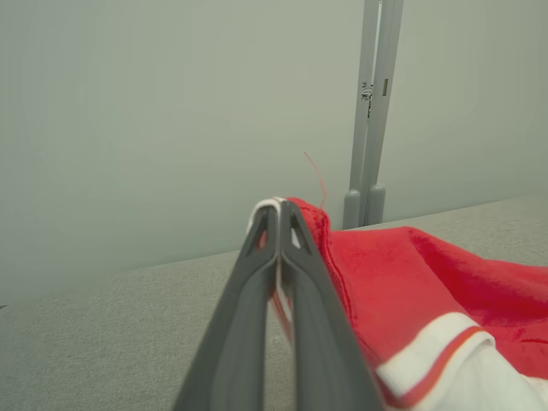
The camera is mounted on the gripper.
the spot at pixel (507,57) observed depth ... 62.3 centimetres
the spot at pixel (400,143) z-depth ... 69.4 centimetres
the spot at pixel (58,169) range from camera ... 55.5 centimetres
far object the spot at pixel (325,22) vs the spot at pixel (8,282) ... the spot at pixel (8,282)
